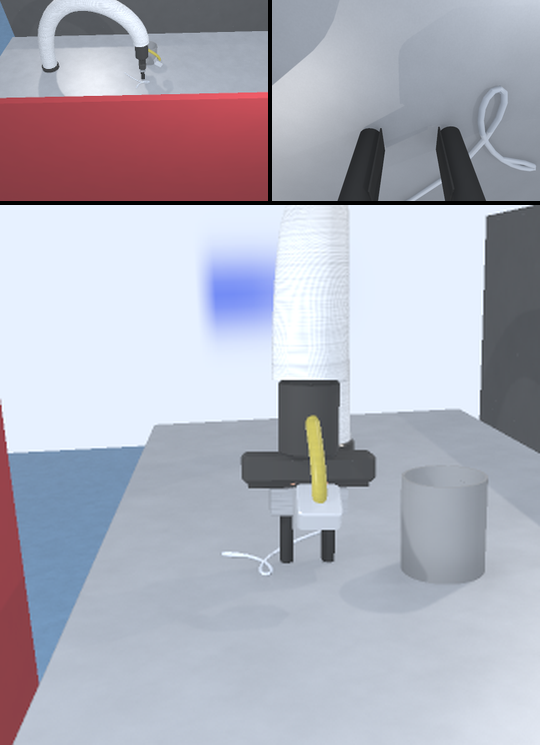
So how far away from us is point 467,85 in this picture? Report lengths in cm. Roughly is fine. I'd say 8 centimetres.
Does point 450,43 fall at a range of less than 3 centimetres from the camera? nope
depth of point 400,1
Report lengths in cm. Roughly is fine. Roughly 6 centimetres.
What is the Euclidean distance between point 467,85 and point 516,9? Report lengths in cm. Roughly is fine. My estimate is 4 centimetres.
Depth estimate for point 533,110, please. Report lengths in cm. Roughly is fine. It's roughly 9 centimetres from the lens.
Point 516,9 and point 492,116: how much farther off is the second one? Report lengths in cm. Roughly is fine. Roughly 3 centimetres farther from the camera.
